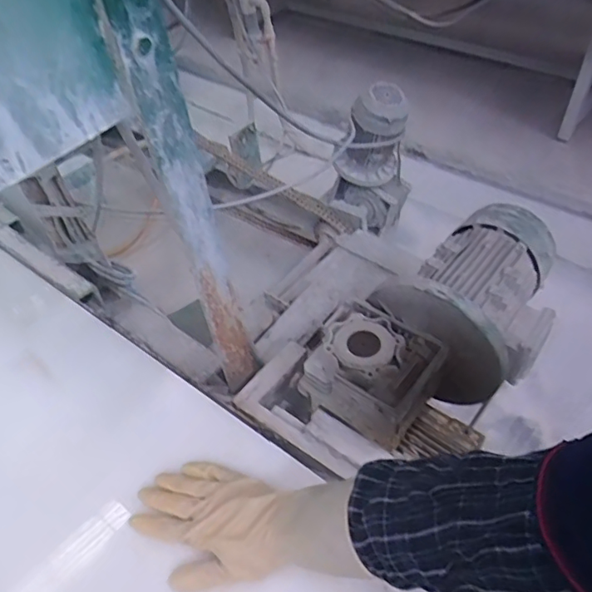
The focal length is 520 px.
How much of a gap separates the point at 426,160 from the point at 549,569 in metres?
2.022

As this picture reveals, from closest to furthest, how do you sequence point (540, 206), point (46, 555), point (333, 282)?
point (46, 555) → point (333, 282) → point (540, 206)

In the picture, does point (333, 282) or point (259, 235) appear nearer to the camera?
point (333, 282)

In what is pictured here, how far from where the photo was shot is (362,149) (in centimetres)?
133.3

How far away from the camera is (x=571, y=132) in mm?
2249

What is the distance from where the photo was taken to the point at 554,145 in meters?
2.222

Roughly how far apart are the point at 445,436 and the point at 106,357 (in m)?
0.472

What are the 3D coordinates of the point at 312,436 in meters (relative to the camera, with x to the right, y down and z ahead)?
(0.021, 0.179, 0.664)

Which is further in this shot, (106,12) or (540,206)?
(540,206)

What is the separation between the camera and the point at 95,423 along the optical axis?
0.670 m

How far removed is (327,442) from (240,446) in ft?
0.362

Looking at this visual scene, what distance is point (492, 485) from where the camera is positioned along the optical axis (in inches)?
12.45

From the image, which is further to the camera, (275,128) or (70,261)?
(275,128)

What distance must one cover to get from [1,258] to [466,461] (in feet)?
2.685

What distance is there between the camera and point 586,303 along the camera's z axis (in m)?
1.653

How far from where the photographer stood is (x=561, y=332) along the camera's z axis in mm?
1649

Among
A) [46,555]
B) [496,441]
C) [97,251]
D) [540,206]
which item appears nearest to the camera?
[46,555]

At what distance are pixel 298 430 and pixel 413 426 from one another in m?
0.158

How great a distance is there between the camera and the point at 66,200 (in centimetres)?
82.3

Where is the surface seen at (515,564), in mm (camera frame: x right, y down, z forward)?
(122, 150, 290)

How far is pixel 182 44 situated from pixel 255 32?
1.373ft

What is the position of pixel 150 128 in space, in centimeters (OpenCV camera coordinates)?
(-12.7, -14.6, 45.3)

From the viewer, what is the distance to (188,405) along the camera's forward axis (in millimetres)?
660
